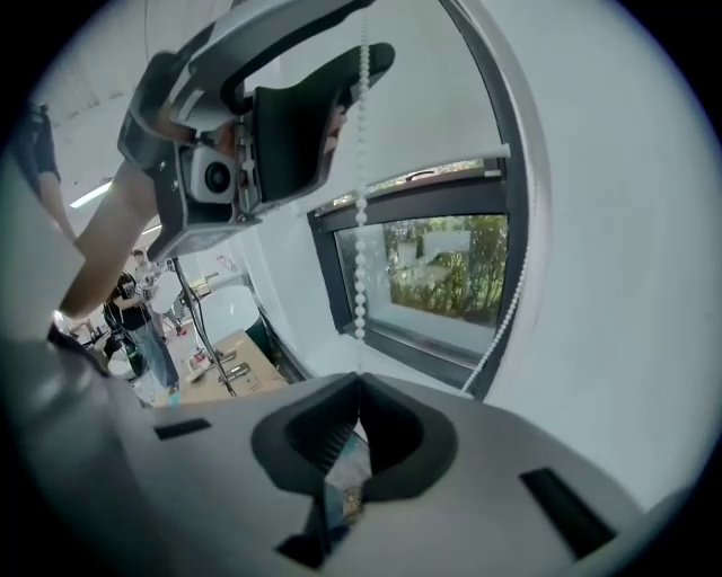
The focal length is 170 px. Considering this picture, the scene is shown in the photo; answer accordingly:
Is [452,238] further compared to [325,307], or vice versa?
[325,307]

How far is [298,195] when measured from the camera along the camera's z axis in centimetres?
10.1

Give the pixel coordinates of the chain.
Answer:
(362, 214)

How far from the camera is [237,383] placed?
21.73 inches

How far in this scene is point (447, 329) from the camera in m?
0.689

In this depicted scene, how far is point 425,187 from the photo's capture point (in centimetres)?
37.1

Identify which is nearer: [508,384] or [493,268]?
[508,384]

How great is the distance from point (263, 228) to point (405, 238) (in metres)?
0.584

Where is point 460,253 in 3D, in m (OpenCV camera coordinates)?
(0.338, -0.129, 0.537)

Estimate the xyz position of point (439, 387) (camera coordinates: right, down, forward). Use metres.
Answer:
(0.278, 0.355, 0.543)

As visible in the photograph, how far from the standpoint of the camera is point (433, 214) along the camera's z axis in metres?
0.399

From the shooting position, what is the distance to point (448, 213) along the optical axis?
37.2cm

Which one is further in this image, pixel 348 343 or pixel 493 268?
pixel 348 343

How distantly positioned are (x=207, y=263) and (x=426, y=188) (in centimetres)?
391.2

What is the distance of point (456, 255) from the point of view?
553mm

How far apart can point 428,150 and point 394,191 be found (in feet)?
0.507

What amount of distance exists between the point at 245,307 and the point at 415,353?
154.3 centimetres

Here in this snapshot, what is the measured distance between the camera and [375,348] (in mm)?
775
